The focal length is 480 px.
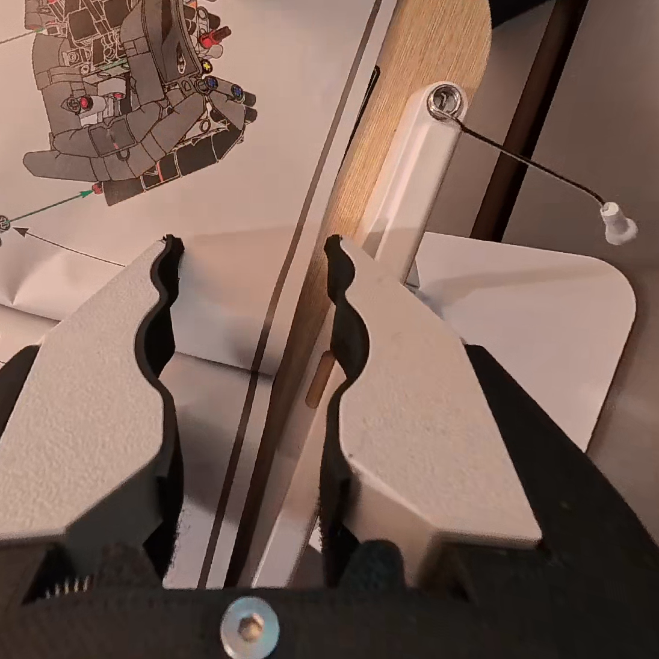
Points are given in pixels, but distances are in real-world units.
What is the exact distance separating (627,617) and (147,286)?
9.3 cm

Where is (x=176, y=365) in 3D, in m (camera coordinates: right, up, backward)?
(-0.047, -0.010, -0.141)

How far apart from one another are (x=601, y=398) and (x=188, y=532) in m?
0.226

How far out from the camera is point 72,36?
142mm

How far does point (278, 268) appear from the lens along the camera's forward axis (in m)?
0.144

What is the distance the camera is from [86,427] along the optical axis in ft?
0.236

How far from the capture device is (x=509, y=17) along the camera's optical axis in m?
0.355

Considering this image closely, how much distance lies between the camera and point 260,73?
0.156 metres

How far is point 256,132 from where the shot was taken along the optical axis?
0.152 metres

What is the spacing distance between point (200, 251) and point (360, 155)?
2.48 inches

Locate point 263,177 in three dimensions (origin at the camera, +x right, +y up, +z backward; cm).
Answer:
(-2.2, 4.9, -15.0)

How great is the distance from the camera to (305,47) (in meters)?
0.160

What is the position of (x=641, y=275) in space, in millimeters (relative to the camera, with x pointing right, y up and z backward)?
(158, 30, -280)

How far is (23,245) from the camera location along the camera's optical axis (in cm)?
13.1

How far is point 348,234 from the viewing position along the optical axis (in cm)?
15.7
